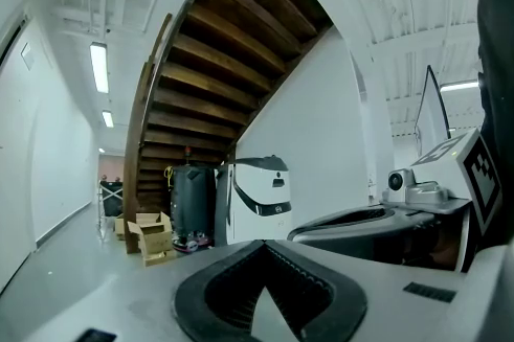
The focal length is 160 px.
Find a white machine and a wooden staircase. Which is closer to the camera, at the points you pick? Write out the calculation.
White machine: at (253, 207), depth ≈ 124.1 cm
Wooden staircase: at (251, 20), depth ≈ 108.9 cm
Compare the depths: 108.9 < 124.1
Closer: wooden staircase
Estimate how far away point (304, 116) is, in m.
1.574
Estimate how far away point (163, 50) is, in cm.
97.0
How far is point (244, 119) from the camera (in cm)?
201.7
